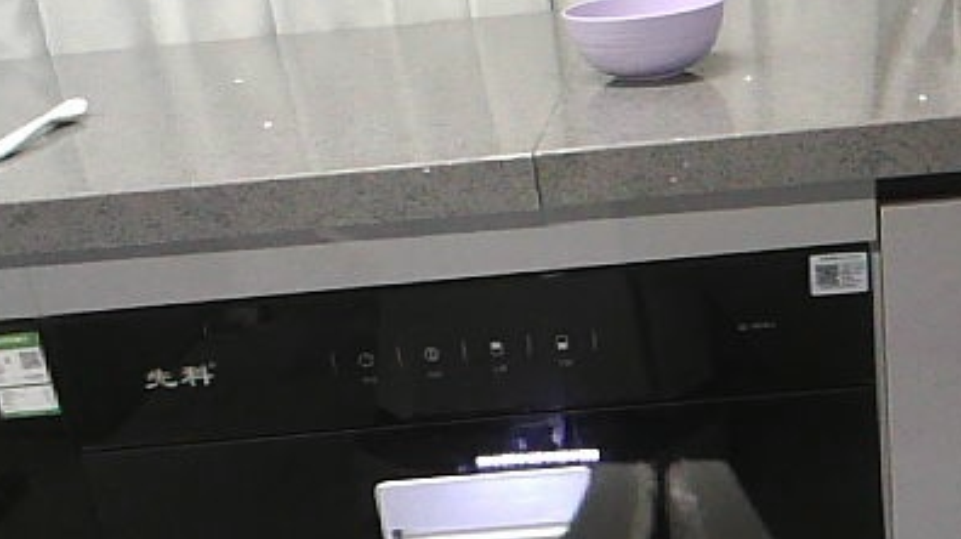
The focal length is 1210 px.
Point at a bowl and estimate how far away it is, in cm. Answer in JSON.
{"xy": [651, 32], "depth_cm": 95.7}
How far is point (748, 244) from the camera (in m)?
0.829
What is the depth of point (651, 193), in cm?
80.1
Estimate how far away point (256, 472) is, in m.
0.903
